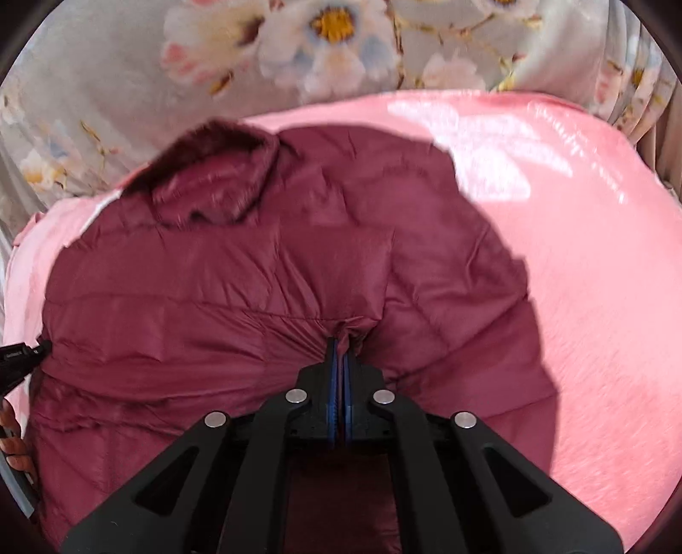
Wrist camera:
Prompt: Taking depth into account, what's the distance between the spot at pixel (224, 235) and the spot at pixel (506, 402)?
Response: approximately 181mm

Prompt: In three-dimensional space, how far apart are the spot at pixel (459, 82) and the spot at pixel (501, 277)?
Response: approximately 422mm

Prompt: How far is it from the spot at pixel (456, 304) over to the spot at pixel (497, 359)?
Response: approximately 34mm

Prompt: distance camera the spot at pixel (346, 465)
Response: approximately 87mm

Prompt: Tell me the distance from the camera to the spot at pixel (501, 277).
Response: approximately 122mm

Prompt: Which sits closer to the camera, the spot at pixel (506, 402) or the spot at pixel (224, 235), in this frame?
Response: the spot at pixel (506, 402)

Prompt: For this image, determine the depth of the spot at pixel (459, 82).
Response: approximately 334mm

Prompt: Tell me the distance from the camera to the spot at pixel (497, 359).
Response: approximately 99mm

